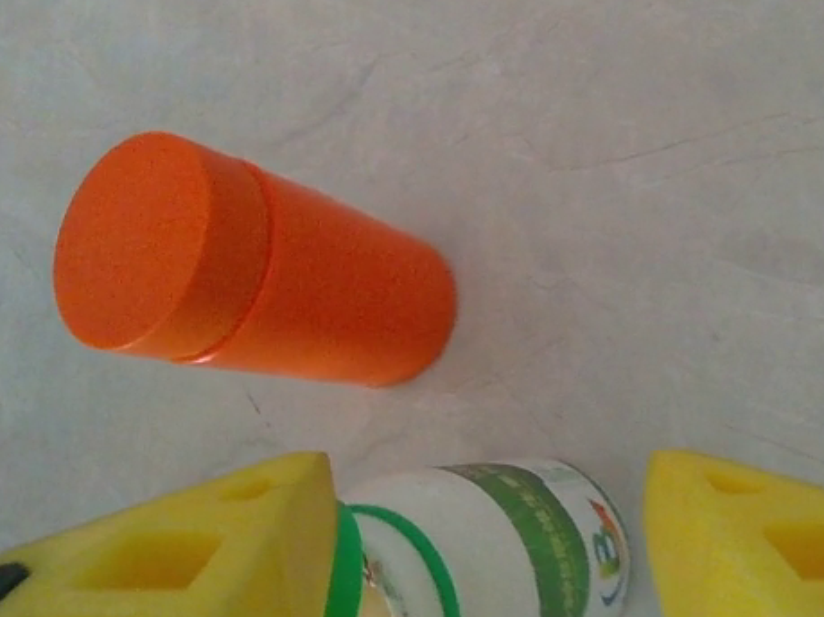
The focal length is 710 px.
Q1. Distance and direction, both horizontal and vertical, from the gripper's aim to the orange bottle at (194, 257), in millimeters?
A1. left 60mm, up 2mm

